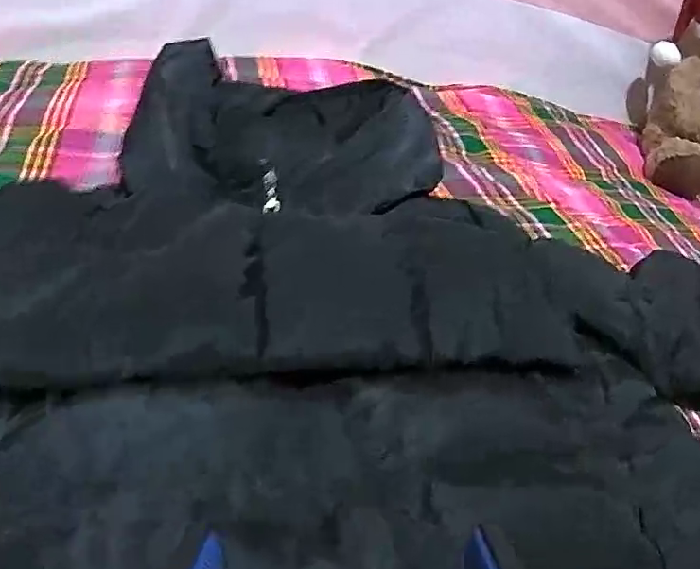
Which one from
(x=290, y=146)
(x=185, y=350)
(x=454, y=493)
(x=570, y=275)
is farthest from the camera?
(x=290, y=146)

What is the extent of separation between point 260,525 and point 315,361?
0.100 meters

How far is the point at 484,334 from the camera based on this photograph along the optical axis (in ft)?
1.136

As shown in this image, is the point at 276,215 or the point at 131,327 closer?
the point at 131,327

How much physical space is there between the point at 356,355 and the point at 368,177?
203 mm

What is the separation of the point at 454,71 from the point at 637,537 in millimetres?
829

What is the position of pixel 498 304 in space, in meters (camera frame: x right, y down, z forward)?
(0.096, 0.012, 0.372)

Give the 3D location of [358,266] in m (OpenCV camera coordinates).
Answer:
(0.005, -0.011, 0.357)

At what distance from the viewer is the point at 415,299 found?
0.348 meters

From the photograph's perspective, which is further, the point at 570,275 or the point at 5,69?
the point at 5,69

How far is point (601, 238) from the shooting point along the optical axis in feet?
1.911

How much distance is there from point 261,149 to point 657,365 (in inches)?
13.77

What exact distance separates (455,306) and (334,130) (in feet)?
0.764

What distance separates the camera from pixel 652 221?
0.695 metres

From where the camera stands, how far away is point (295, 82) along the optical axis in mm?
762

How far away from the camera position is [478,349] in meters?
0.335

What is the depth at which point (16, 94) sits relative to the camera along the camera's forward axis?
2.047 feet

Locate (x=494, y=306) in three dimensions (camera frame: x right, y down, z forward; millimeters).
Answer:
(93, 13, 368)

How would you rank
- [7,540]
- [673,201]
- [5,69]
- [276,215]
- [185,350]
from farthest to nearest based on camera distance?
[673,201] > [5,69] > [276,215] > [185,350] > [7,540]

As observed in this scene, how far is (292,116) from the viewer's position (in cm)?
54.9

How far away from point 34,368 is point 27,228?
106 mm

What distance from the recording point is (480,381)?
0.316 m

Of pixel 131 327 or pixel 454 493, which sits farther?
pixel 131 327
